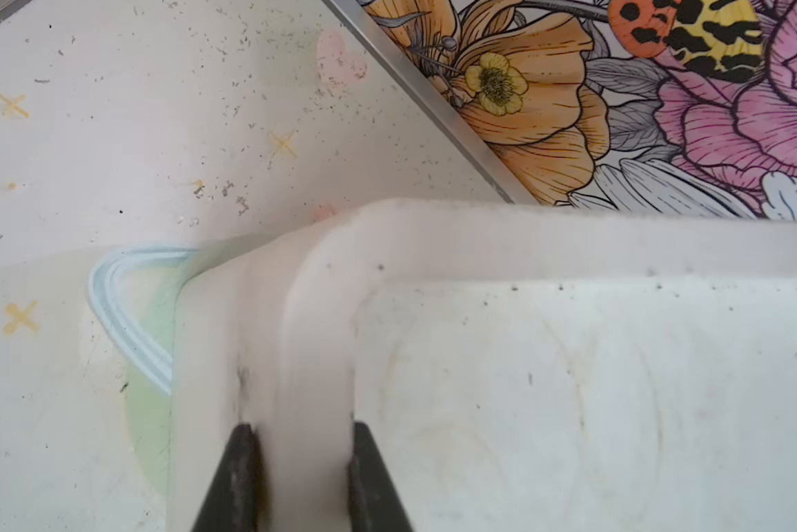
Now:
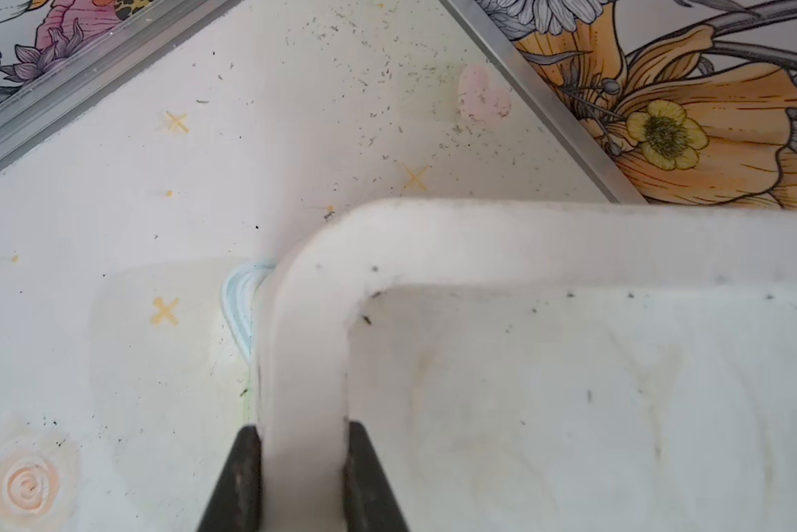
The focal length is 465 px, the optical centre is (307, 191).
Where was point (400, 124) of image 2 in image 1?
[263, 91]
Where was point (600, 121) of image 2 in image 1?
[444, 76]
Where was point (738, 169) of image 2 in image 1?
[551, 108]
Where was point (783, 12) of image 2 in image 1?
out of view
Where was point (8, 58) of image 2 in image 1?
out of view
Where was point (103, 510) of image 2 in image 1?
out of view
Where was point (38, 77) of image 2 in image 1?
out of view
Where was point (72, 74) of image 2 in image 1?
out of view
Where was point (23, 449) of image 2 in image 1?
out of view
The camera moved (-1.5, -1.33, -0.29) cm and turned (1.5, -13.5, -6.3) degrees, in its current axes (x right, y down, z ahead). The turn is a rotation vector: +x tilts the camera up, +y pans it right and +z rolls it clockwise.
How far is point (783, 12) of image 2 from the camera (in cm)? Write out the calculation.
In image 1: out of view, so can't triangulate
Depth by eye ≈ 26.7 cm
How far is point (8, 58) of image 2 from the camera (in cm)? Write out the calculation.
In image 1: out of view, so can't triangulate
Depth by eye ≈ 34.7 cm
